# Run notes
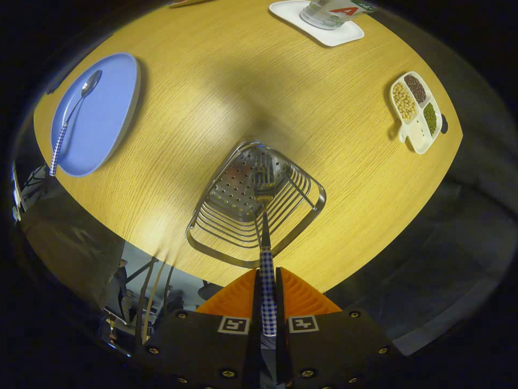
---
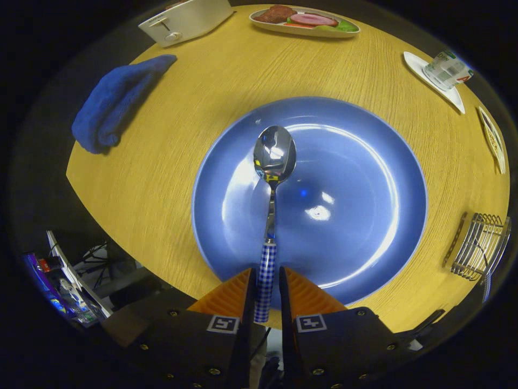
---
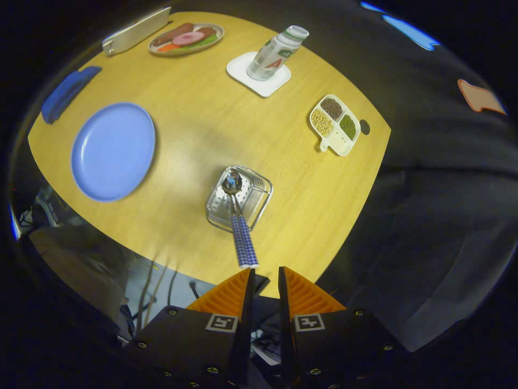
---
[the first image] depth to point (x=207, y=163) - 20.2 centimetres
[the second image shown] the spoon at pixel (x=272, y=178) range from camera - 13.7 centimetres
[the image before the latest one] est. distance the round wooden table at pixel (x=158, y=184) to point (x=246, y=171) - 10.6 centimetres
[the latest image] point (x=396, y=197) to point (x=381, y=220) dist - 13.2 centimetres
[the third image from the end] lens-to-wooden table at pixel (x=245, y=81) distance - 16.3 centimetres
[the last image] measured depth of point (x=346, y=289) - 64.6 centimetres
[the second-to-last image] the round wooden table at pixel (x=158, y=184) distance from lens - 17.6 centimetres
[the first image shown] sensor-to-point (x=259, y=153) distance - 19.5 centimetres
